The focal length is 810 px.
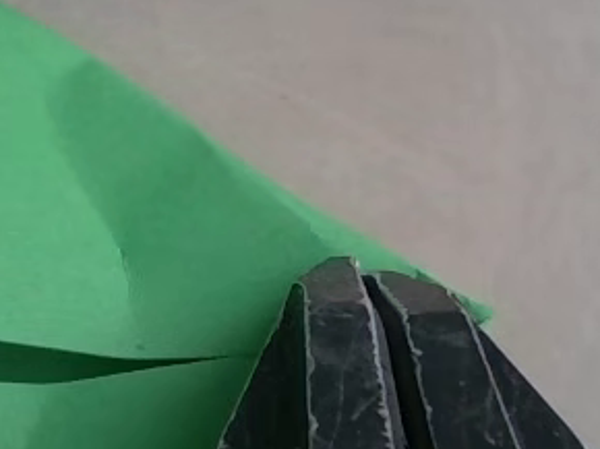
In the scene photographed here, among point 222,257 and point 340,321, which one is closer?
point 340,321

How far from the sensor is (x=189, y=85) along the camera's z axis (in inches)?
4.75

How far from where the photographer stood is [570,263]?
0.355ft

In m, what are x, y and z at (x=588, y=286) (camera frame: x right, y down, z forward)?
(0.038, 0.008, 0.106)

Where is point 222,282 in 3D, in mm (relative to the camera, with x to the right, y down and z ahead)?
(-10, 7, 106)

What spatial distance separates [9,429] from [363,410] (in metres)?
0.048

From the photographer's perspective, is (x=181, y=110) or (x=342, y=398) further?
(x=181, y=110)

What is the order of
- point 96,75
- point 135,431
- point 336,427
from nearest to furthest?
1. point 336,427
2. point 135,431
3. point 96,75

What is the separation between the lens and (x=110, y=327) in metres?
0.102

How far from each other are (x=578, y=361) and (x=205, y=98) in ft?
0.206

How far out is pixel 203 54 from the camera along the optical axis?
12.6 centimetres

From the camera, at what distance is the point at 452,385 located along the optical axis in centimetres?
6.9

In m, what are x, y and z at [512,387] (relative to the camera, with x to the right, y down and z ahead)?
(0.019, 0.014, 0.072)

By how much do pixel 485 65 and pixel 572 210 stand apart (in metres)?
0.029

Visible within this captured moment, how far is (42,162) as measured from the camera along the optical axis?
4.57 inches

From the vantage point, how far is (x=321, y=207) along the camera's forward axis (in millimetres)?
110

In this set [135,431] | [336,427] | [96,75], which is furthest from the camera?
[96,75]

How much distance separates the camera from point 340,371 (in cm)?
6.9

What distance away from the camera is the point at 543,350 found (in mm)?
100

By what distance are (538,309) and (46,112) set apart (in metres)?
0.076

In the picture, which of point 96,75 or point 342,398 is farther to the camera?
point 96,75

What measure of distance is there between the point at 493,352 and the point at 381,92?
0.188 ft

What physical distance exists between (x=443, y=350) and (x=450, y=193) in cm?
4.4
